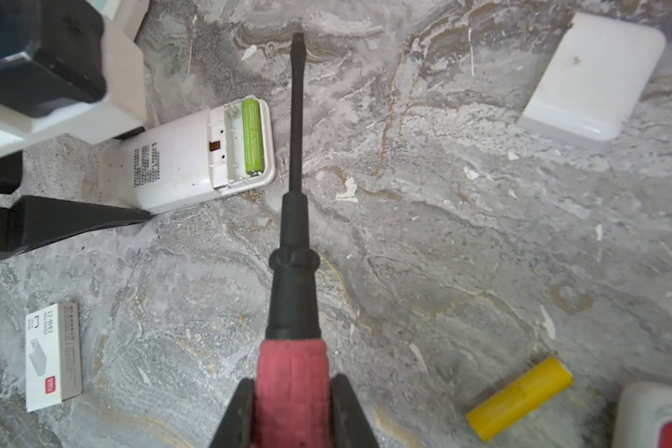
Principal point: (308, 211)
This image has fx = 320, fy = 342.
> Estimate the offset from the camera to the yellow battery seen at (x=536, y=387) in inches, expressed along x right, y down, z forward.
[3.8, 2.6, 4.9]
